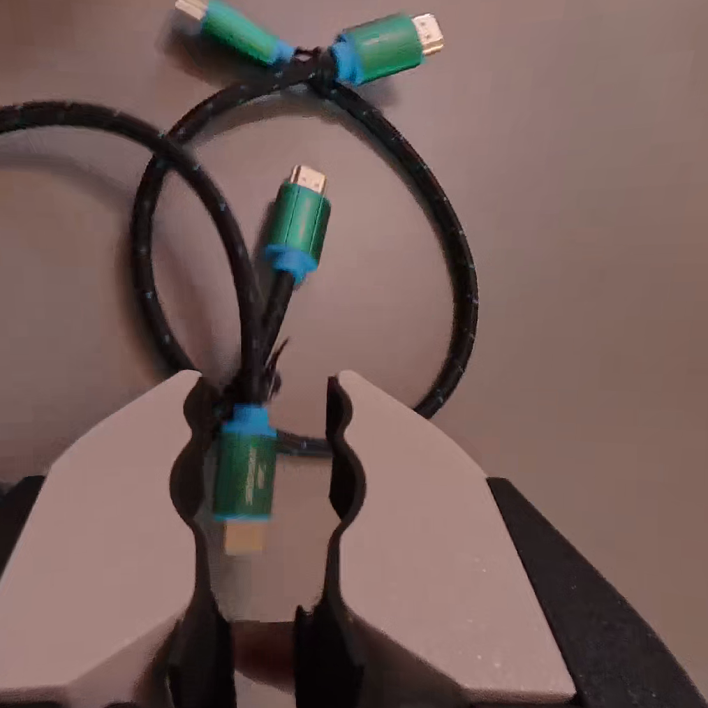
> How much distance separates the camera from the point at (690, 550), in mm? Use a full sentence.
In this image, the depth of the point at (690, 550) is roughly 244 mm.
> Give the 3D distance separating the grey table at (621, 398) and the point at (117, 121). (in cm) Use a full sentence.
The segment joining the grey table at (621, 398) and the point at (117, 121) has a length of 21.6 cm.
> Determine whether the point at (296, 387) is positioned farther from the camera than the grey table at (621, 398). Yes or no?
No.
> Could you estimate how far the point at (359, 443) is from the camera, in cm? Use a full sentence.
Looking through the camera, the point at (359, 443) is about 10.2 cm away.
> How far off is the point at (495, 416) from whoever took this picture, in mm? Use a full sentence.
From the lens, the point at (495, 416) is about 222 mm away.
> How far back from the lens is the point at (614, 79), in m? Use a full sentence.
From where the picture was taken, the point at (614, 79) is about 0.291 m away.
